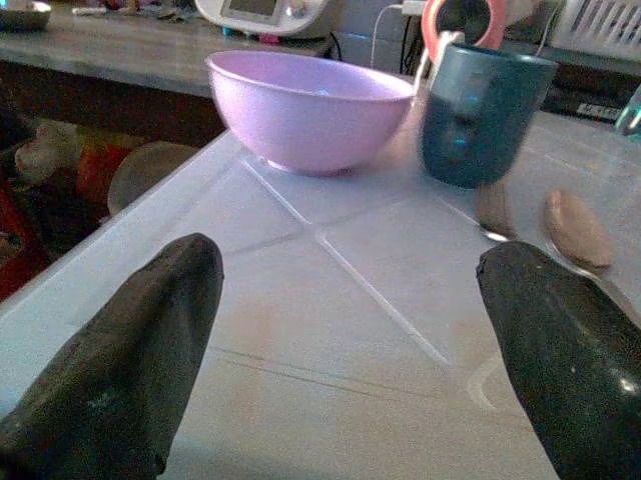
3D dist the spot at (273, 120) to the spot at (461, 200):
13.3 cm
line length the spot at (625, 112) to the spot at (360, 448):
64.1 cm
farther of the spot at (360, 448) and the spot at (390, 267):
the spot at (390, 267)
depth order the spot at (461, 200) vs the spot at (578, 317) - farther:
the spot at (461, 200)
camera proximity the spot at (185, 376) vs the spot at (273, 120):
the spot at (185, 376)
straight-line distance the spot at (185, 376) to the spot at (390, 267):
12.5 cm
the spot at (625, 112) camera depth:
54.9 cm
